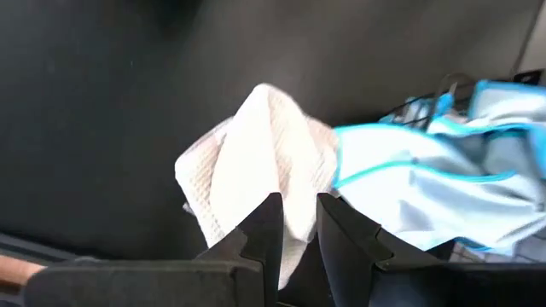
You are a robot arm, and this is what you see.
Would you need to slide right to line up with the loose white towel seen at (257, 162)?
no
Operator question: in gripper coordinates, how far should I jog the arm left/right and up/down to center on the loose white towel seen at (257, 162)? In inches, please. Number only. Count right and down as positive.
-1.2, 2.1
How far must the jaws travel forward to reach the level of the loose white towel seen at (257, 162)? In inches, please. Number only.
7.3
